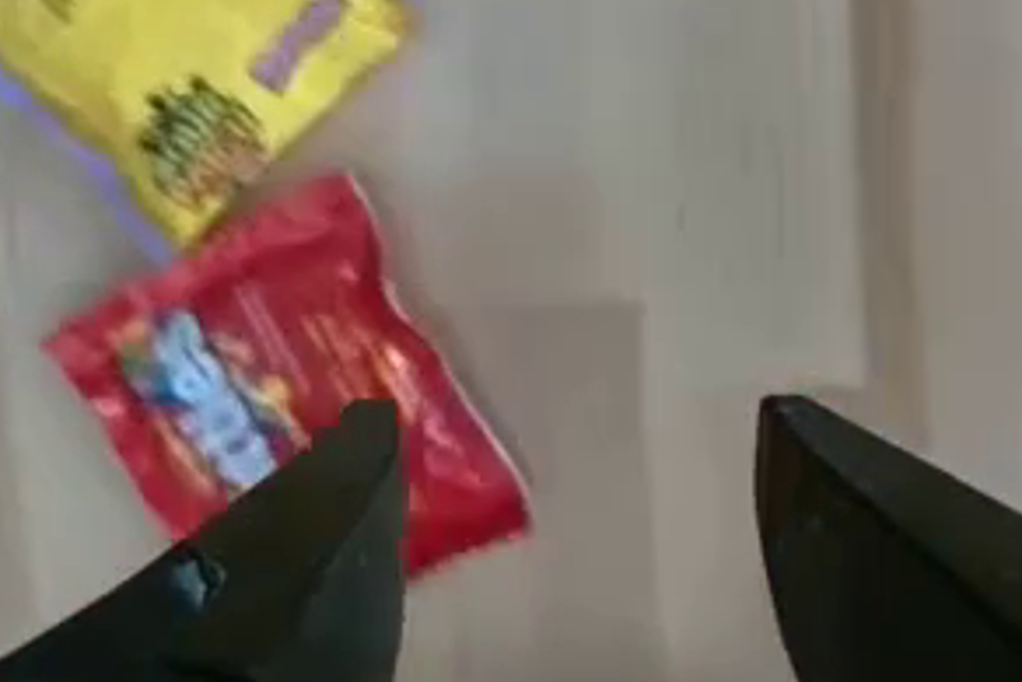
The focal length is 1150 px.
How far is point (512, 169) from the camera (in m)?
0.227
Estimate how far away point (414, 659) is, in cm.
24.1
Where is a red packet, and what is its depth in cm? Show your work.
Pixel: (281, 382)
Opposite edges: (147, 506), (433, 344)
Apparent size = sqrt((433 - 147)^2 + (506 - 344)^2) = 329 px
Physical size: about 6.9 cm
Distance from the camera = focal length * physical size / apparent size = 1150 * 6.9 / 329 = 24.1 cm
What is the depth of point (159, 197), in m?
0.218
